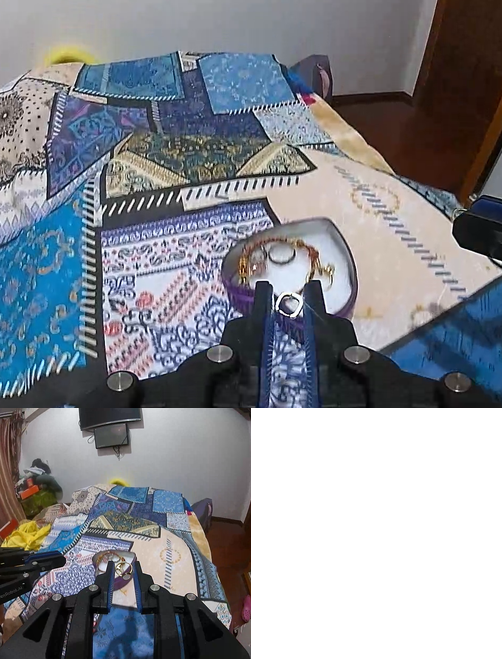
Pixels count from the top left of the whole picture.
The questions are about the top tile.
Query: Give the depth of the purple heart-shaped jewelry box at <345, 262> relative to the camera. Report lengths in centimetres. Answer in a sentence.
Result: In this image, the depth of the purple heart-shaped jewelry box at <345, 262> is roughly 22.9 cm.
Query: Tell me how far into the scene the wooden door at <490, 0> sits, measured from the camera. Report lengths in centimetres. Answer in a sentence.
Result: The distance between the lens and the wooden door at <490, 0> is 116.7 cm.
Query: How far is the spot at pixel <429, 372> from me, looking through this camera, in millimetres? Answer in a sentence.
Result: The distance from the camera to the spot at pixel <429, 372> is 175 mm.
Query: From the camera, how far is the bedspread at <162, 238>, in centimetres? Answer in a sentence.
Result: The bedspread at <162, 238> has a depth from the camera of 29.0 cm.
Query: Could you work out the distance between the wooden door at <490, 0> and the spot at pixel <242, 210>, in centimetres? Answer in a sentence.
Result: A straight line from the wooden door at <490, 0> to the spot at pixel <242, 210> would be 192.8 cm long.
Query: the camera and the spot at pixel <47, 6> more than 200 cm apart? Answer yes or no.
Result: no
